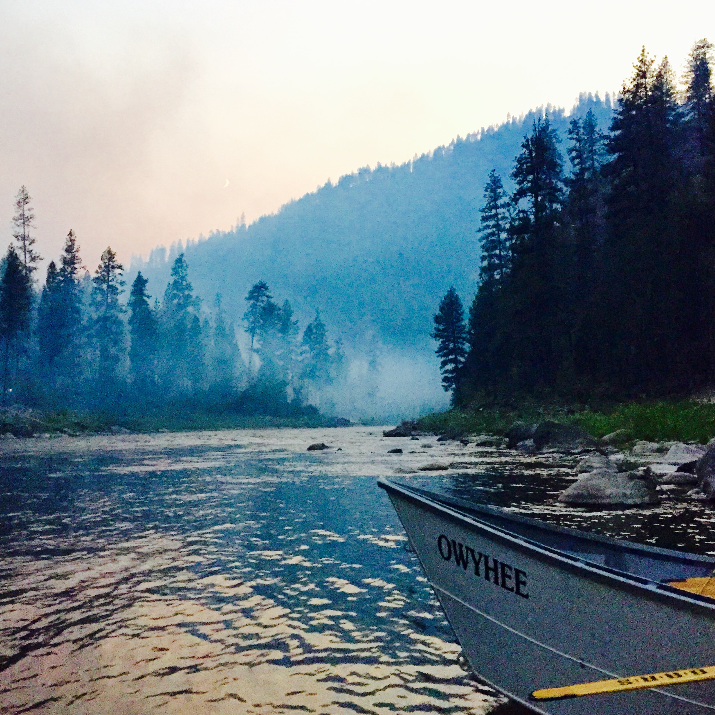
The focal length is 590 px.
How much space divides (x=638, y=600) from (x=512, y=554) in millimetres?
1042

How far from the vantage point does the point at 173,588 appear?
9367 mm

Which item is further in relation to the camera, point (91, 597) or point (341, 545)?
point (341, 545)

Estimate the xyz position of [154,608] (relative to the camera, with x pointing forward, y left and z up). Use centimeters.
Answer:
(846, 292, -361)

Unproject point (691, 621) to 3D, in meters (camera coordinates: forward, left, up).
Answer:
(4.71, -2.57, -2.03)

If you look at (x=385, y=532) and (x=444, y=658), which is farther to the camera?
(x=385, y=532)

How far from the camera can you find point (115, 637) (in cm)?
740

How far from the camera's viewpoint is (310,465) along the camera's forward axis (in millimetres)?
28988

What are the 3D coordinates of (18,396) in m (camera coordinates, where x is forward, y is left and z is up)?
(75.01, 43.87, -5.05)

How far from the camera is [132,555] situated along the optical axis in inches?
445

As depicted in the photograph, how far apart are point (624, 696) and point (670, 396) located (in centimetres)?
3433

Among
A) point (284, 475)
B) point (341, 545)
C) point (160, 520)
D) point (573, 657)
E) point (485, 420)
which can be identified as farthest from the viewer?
point (485, 420)

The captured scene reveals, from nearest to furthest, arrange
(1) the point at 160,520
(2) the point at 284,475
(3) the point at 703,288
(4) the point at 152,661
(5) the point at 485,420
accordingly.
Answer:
(4) the point at 152,661
(1) the point at 160,520
(2) the point at 284,475
(3) the point at 703,288
(5) the point at 485,420

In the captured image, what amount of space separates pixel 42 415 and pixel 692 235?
59.7m

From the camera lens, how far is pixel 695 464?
1867 centimetres

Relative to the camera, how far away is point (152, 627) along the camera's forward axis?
25.5 ft

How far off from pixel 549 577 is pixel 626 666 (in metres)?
0.86

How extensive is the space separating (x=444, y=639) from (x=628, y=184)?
4661 cm

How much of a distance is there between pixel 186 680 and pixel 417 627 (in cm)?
302

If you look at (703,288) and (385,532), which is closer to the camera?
(385,532)

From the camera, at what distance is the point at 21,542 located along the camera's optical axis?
12.3m

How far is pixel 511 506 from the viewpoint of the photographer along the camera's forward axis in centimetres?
1576

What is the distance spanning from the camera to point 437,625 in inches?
312
